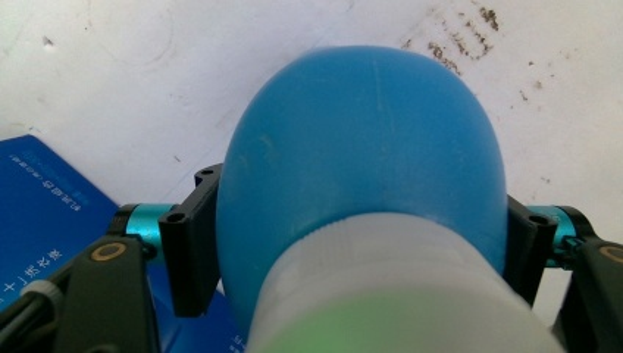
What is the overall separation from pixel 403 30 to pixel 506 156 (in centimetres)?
11.2

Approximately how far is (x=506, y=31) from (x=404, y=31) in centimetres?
6.2

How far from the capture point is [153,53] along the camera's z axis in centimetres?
19.7

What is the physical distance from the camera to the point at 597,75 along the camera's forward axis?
200mm

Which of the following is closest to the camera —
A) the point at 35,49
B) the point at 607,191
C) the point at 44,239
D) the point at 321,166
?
the point at 321,166

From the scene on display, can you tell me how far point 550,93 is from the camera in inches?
8.03

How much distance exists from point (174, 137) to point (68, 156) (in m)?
0.076

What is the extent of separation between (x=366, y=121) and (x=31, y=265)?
0.596 feet

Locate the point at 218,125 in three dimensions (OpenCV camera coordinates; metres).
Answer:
(-0.062, -0.034, 0.212)

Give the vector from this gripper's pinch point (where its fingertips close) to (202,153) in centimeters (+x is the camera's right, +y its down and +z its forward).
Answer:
(-8.5, -2.3, 10.5)

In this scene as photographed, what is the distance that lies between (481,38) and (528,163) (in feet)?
0.304

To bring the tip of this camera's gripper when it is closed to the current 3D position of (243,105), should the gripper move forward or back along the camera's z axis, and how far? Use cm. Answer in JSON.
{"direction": "forward", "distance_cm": 9.4}

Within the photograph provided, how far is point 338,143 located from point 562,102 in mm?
205

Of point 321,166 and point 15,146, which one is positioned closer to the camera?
point 321,166

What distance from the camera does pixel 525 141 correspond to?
0.215 m

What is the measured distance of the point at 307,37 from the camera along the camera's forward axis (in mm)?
194

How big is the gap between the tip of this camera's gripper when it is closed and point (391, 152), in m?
0.039

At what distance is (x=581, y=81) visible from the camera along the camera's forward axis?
0.661 feet

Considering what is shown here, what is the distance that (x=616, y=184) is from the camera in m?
0.225

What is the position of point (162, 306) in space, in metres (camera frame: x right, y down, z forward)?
(-0.095, 0.083, 0.202)

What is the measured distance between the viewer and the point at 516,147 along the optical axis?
216 mm

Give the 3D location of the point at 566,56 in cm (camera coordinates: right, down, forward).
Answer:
(15.8, -7.5, 19.7)

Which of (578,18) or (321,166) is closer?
(321,166)

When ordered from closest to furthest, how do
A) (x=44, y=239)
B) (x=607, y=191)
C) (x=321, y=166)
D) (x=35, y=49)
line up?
(x=321, y=166), (x=44, y=239), (x=35, y=49), (x=607, y=191)

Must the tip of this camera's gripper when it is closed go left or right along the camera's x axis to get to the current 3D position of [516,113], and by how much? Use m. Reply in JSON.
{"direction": "right", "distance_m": 0.125}

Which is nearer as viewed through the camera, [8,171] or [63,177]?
[8,171]

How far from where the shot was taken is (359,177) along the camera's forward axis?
78mm
